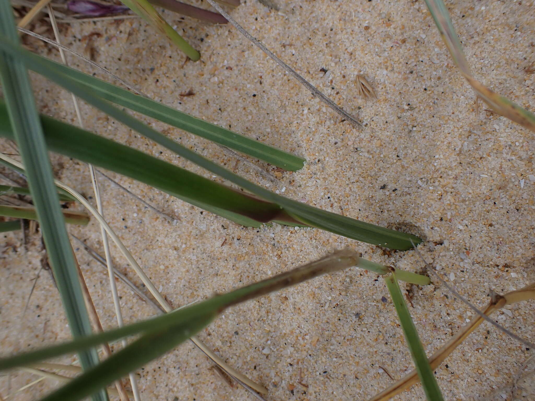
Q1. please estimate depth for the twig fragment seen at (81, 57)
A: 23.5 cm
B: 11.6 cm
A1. B

